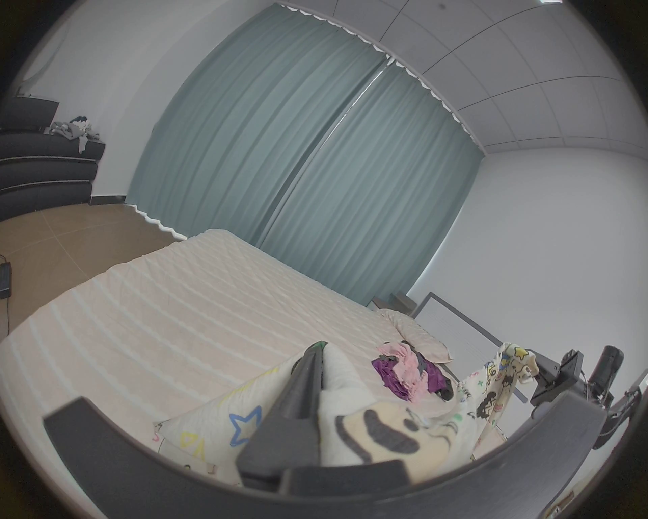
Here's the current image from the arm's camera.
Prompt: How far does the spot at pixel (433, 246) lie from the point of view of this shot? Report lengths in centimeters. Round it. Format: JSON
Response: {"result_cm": 187}

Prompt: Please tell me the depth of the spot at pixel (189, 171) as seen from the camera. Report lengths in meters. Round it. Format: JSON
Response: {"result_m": 1.28}

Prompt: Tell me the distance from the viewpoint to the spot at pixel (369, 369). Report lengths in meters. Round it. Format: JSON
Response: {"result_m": 0.67}

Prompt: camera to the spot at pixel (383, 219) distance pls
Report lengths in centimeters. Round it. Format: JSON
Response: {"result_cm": 169}

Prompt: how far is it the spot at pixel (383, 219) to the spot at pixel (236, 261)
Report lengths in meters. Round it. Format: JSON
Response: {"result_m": 1.41}

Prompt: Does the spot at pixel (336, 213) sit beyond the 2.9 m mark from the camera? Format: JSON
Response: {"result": false}

